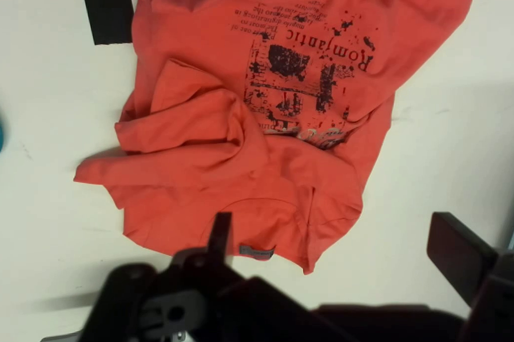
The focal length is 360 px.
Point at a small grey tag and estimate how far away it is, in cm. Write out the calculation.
Pixel: (259, 254)
Edges: (239, 251), (272, 255)
Span in the image = sqrt((272 - 239)^2 + (255 - 251)^2) = 33 px
Physical span: about 4.9 cm
Depth = focal length * physical span / span in the image = 360 * 4.9 / 33 = 53.5 cm
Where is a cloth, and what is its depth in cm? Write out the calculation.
Pixel: (253, 125)
Edges: (138, 62), (379, 150)
Span in the image = sqrt((379 - 138)^2 + (150 - 62)^2) = 257 px
Physical span: about 31.5 cm
Depth = focal length * physical span / span in the image = 360 * 31.5 / 257 = 44.1 cm
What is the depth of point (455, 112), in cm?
48.7
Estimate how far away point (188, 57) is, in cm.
41.0
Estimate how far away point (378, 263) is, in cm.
58.9
